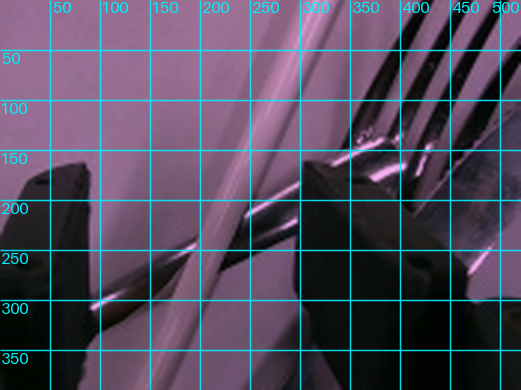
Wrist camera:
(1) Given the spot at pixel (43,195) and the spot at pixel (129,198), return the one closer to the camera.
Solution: spot at pixel (43,195)
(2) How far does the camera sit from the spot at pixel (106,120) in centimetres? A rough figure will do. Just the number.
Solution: 12
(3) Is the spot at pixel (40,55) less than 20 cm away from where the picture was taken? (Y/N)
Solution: Y.
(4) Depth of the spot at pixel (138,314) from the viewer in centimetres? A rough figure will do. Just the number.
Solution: 13
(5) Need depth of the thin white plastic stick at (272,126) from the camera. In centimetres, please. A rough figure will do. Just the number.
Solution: 13
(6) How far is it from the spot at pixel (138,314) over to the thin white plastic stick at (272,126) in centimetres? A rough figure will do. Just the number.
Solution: 5
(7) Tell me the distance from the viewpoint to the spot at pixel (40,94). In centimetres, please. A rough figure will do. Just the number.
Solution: 12
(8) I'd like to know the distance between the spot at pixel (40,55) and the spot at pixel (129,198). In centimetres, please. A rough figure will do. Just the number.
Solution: 3
